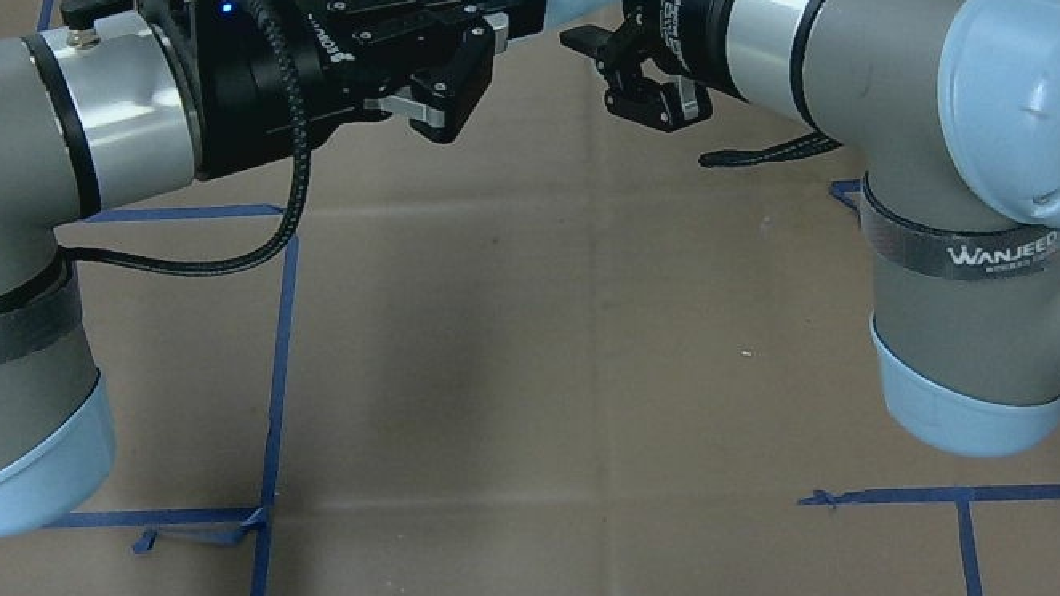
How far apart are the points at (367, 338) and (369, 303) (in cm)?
2.9
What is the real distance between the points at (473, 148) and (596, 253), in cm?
13.7
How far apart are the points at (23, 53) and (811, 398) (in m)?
0.575
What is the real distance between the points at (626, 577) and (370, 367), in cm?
24.2
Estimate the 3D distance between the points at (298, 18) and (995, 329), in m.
0.303
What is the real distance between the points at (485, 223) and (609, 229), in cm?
9.7
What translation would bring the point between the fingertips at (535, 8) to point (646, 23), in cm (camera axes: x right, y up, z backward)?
5.2, -1.8, 6.0
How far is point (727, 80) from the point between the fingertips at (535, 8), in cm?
13.4
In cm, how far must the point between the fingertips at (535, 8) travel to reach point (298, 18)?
13.6
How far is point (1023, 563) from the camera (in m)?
0.756
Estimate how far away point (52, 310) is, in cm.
44.4
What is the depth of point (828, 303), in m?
0.838
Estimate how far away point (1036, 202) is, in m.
0.364
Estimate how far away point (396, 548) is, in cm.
78.1
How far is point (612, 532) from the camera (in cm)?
77.5
